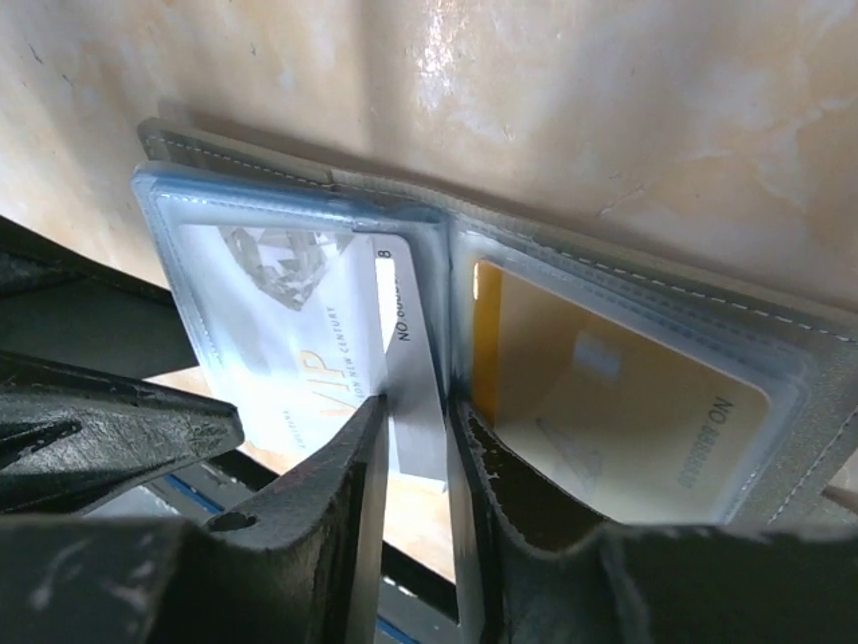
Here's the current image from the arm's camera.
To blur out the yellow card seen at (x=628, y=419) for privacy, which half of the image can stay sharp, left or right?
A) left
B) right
A
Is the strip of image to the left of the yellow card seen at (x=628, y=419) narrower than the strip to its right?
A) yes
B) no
B
